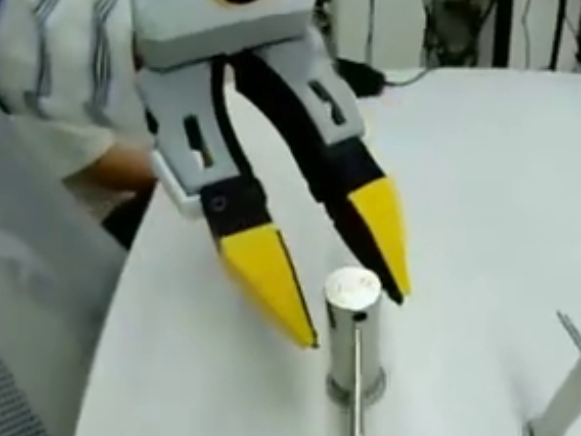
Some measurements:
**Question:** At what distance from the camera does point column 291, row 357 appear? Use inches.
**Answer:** 7.8 inches

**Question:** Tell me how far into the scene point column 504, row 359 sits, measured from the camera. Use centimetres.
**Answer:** 17.8 centimetres

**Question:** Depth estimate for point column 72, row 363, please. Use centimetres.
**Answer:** 22.3 centimetres

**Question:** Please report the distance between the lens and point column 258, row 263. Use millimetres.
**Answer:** 150 millimetres

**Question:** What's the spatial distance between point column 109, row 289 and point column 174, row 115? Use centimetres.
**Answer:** 14.7 centimetres

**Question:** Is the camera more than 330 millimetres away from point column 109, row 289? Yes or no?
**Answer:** No

